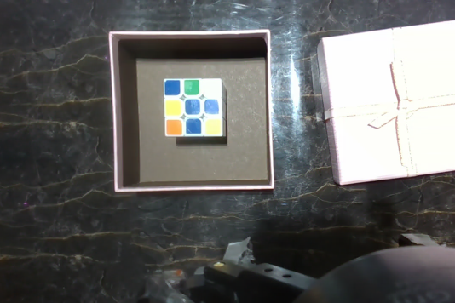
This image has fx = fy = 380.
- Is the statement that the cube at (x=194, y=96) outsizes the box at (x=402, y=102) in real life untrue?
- yes
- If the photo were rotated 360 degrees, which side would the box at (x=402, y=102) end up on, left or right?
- right
